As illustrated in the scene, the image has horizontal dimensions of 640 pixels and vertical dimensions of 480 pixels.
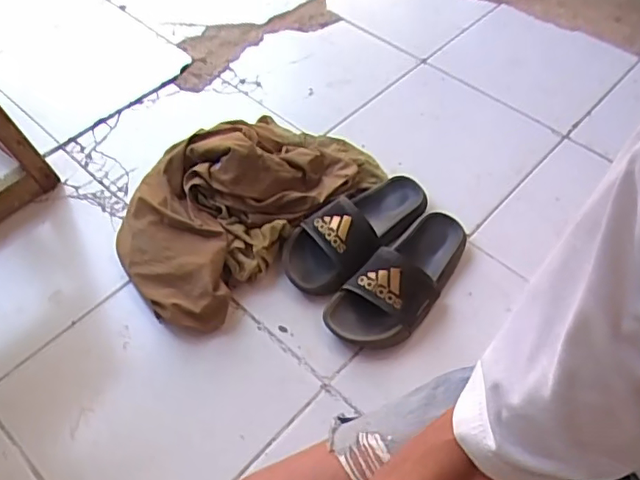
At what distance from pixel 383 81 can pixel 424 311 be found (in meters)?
0.625

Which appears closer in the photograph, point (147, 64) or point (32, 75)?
point (147, 64)

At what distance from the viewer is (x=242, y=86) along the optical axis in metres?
1.115

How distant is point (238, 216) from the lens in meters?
0.829

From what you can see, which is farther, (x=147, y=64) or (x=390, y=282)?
(x=147, y=64)

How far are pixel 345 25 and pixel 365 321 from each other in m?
0.720

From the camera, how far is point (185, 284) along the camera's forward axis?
30.15 inches

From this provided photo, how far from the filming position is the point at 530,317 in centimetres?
30.9

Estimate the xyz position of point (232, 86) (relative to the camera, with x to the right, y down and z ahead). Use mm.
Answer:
(-175, -306, 1113)

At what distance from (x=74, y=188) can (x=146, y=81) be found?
0.411m

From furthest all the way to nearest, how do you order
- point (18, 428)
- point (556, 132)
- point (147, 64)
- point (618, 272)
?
point (147, 64) → point (556, 132) → point (18, 428) → point (618, 272)

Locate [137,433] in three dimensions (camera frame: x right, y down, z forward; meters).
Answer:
(-0.225, 0.240, 0.691)

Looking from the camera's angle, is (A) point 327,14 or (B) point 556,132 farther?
(A) point 327,14

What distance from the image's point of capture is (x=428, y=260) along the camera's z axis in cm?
79.7

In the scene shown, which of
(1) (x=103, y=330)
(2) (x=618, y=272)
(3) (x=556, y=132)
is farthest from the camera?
(3) (x=556, y=132)

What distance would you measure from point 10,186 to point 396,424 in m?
0.752

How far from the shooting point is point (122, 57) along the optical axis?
1.244 meters

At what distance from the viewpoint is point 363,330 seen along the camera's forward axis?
735 mm

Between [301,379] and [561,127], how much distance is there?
0.670m

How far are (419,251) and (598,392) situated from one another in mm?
534

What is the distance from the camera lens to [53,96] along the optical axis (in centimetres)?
139.0

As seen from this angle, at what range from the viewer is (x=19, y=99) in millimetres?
1410

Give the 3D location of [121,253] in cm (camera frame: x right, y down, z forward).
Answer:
(-29.8, 2.0, 83.6)
